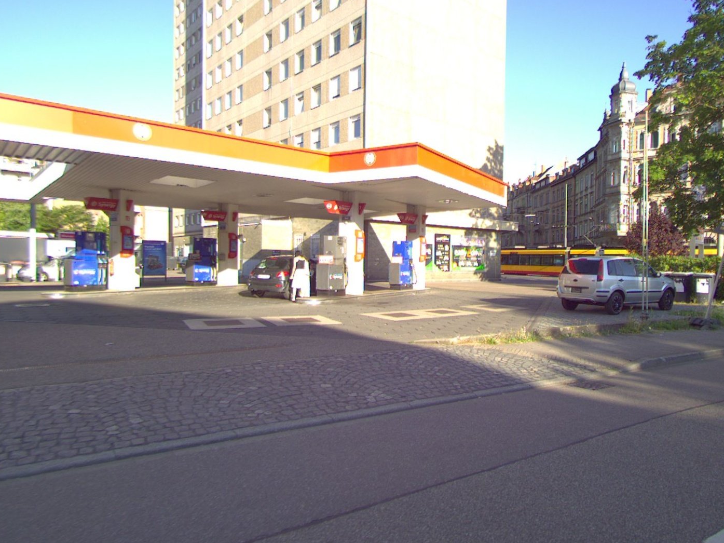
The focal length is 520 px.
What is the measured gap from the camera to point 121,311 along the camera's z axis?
12953mm

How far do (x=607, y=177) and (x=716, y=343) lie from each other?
203 feet

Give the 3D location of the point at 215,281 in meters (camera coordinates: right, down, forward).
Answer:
(-6.14, 0.38, 22.02)

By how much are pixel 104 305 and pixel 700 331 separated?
14.7 meters

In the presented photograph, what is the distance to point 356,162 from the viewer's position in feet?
50.8

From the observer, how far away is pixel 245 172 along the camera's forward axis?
14978 millimetres

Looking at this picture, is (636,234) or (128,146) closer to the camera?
(128,146)

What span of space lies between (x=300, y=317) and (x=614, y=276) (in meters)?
8.28

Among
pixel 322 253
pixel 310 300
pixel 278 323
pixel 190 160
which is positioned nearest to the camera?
pixel 278 323

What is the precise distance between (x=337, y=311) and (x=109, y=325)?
557cm

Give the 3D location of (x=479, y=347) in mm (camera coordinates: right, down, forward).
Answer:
(1988, 1230, 8633)

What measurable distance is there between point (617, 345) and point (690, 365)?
4.24ft

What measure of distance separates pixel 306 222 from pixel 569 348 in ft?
90.0

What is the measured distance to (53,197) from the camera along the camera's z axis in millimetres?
21798

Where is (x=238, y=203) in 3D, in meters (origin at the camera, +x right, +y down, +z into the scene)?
(-5.51, -2.92, 23.41)

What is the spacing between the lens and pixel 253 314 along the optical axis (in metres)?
12.9

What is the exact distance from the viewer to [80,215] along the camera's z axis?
255 ft

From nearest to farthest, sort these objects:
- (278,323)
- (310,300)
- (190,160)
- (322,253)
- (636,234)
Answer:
(278,323), (190,160), (310,300), (322,253), (636,234)

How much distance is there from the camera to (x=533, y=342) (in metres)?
9.14

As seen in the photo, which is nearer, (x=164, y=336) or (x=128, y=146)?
(x=164, y=336)

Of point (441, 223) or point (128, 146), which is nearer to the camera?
point (128, 146)

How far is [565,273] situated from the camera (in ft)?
46.7

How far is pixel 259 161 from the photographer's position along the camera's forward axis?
14.6 meters
